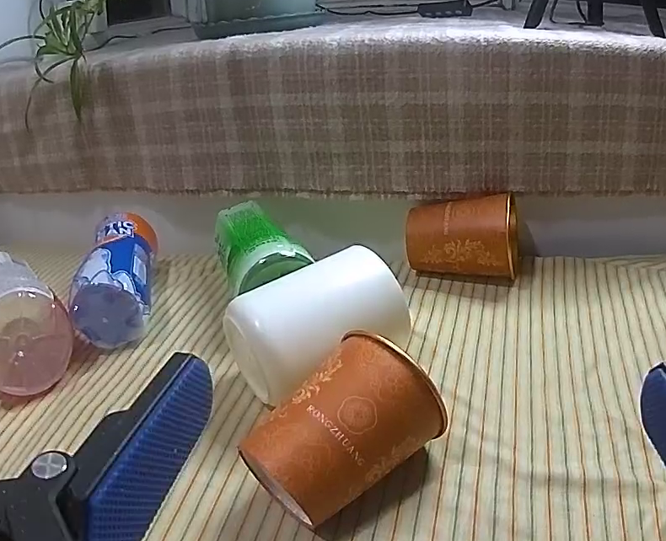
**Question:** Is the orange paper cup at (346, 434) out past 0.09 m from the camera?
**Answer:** Yep.

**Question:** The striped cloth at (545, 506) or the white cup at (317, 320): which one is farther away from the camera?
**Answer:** The white cup.

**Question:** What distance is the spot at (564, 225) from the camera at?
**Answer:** 0.411 m.

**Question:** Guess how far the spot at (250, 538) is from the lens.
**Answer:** 0.232 m.

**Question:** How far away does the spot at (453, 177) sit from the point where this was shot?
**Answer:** 0.410 m.

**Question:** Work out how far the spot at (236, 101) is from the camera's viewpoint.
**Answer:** 0.421 m.

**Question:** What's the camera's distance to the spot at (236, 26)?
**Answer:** 0.464 m.

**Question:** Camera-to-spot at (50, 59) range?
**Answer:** 0.458 m.

